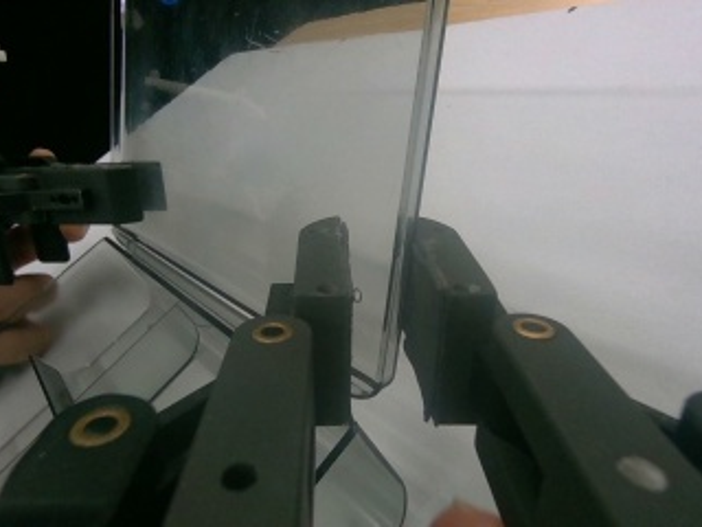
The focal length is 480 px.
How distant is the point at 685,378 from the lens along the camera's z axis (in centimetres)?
12.0

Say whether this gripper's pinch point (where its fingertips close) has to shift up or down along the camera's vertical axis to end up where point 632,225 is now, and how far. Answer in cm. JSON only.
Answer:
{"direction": "up", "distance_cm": 2.1}

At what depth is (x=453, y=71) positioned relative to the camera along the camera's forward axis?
0.286 metres

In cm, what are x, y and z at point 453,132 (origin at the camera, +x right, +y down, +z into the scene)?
(5.1, -6.5, 24.0)

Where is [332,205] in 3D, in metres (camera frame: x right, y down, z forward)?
(-0.004, -0.013, 0.105)

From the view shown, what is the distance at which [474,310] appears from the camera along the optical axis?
2.95 inches

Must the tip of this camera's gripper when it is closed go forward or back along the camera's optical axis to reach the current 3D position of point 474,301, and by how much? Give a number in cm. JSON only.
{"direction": "back", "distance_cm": 3.8}

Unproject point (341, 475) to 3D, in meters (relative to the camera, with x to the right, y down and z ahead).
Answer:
(-0.002, 0.044, 0.099)

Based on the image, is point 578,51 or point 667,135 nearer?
point 667,135

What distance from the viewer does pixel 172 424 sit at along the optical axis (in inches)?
2.34

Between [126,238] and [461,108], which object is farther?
[461,108]

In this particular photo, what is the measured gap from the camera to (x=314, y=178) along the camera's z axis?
10.9 centimetres

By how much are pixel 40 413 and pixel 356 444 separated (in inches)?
7.69

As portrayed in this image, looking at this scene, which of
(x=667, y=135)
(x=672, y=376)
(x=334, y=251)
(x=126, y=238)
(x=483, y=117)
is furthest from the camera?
(x=483, y=117)

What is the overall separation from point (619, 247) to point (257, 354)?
0.134 meters

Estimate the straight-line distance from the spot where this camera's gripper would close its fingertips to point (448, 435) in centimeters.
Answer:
5.0

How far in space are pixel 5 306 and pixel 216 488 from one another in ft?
0.789

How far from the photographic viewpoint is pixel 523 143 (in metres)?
0.211

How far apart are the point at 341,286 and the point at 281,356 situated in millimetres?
17

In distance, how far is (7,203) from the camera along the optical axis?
0.185 meters

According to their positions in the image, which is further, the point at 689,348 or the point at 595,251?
the point at 595,251

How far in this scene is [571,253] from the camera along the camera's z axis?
6.31 inches

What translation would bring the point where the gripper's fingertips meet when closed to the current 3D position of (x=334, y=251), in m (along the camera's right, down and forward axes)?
(-0.009, -0.011, -0.024)

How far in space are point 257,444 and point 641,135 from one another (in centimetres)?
19.5

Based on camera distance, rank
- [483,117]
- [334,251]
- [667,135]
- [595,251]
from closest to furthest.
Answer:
[334,251], [595,251], [667,135], [483,117]

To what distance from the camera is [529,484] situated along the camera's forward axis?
0.203 feet
